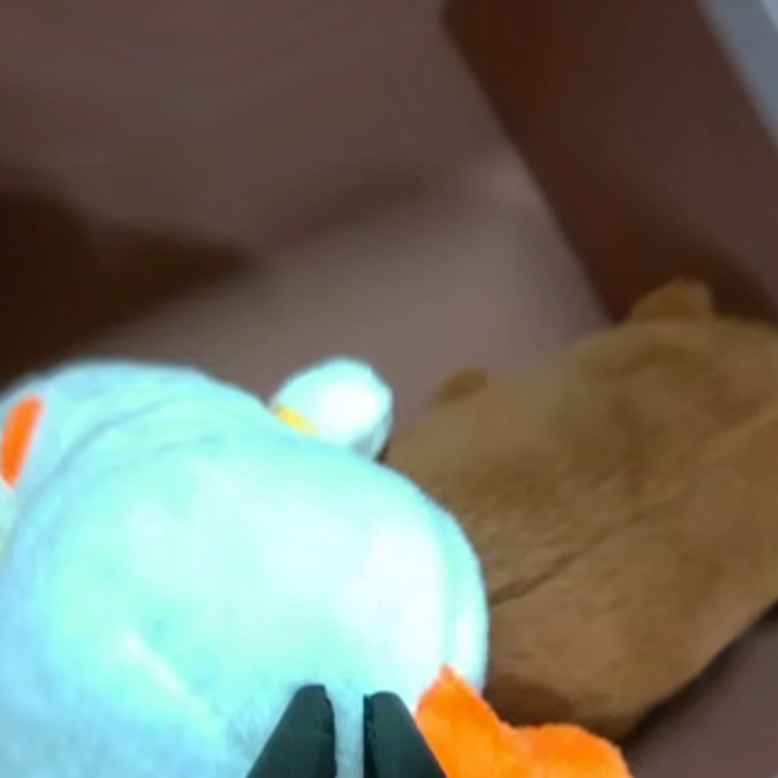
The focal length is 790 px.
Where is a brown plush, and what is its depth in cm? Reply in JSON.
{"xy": [638, 471], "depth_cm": 13.3}
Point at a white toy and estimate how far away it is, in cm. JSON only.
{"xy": [233, 568], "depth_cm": 9.7}
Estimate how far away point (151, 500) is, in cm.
10.2
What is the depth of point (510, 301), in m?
0.223
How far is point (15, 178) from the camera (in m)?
0.191
